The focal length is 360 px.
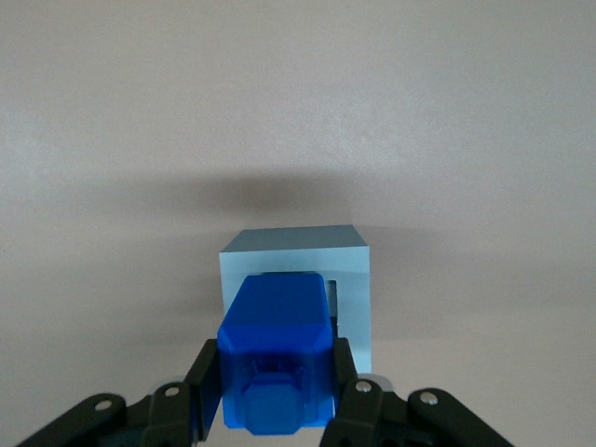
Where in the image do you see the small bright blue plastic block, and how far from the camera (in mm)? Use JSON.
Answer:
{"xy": [276, 352], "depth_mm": 137}

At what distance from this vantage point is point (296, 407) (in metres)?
0.127

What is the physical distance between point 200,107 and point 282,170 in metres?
0.081

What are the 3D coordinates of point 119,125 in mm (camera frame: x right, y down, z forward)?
(-145, -79, 283)

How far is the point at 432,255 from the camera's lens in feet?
0.970

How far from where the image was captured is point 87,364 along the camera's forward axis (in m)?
0.314

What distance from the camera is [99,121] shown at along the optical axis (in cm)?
28.3

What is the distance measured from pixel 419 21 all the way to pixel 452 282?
0.681ft

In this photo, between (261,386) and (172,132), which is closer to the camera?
(261,386)

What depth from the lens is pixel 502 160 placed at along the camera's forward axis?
0.284 meters

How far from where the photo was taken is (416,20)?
269 mm

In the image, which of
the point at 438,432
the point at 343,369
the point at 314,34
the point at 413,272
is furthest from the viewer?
the point at 413,272

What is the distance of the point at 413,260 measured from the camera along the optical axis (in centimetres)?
29.6

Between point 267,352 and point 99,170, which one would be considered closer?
point 267,352

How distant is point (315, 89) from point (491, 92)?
0.448 ft

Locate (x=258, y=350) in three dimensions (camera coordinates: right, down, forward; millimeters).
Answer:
(-17, 48, 137)

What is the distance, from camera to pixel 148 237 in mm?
296
